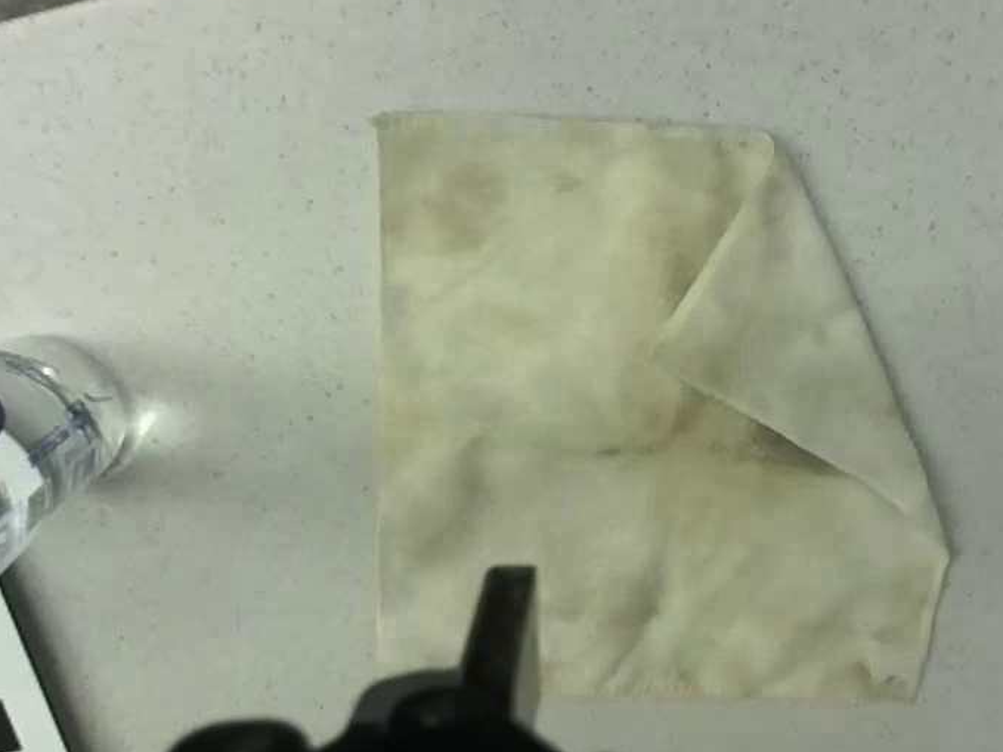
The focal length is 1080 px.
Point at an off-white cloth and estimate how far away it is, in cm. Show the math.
Location: (644, 441)
Edges: (662, 127), (662, 693)
Apparent span = 693 − 127 = 566 px
Actual span ≈ 28.4 cm
Distance from the camera = focal length × actual span ÷ apparent span = 1080 × 28.4 ÷ 566 = 54.2 cm
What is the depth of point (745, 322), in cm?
49.3
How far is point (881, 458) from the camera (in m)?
0.528
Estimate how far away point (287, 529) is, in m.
0.530
